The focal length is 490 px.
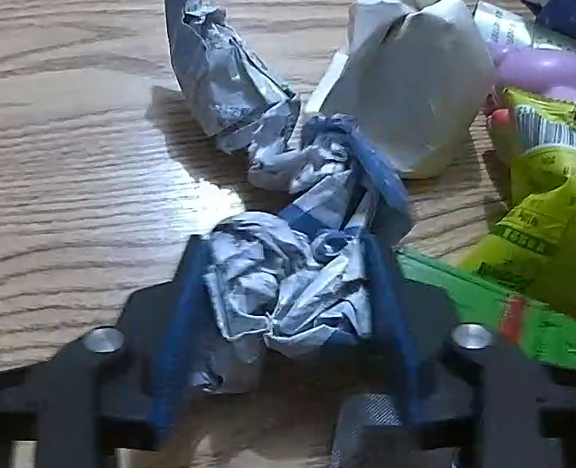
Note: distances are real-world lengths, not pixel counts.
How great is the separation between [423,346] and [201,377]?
59mm

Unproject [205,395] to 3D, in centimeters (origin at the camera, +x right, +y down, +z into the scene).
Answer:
(-2.2, 4.6, 13.1)

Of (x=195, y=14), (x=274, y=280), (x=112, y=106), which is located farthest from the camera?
(x=112, y=106)

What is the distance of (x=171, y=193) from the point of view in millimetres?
163

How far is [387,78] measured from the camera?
0.523ft

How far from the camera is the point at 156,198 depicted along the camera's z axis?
16.1 cm

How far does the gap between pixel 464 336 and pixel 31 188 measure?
14.2 centimetres

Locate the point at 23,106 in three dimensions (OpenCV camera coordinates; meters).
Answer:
(-0.104, -0.046, 0.169)

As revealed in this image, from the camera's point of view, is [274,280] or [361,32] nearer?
[274,280]

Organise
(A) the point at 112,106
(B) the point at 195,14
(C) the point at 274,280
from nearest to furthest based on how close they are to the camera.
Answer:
(C) the point at 274,280
(B) the point at 195,14
(A) the point at 112,106

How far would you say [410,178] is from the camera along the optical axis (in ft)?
0.589

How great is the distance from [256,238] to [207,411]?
0.051 metres

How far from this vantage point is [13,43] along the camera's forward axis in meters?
0.184

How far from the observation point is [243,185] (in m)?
0.170

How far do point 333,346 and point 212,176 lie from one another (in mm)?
82

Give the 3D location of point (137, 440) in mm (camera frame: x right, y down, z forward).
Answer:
(-24, 35, 73)

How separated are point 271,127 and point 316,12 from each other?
0.111 meters

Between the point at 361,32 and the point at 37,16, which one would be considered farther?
the point at 37,16

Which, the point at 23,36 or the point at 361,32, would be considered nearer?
the point at 361,32

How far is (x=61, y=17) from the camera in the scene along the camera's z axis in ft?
0.644

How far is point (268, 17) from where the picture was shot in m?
0.219

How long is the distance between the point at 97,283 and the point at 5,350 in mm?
36

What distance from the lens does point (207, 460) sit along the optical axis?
124 mm
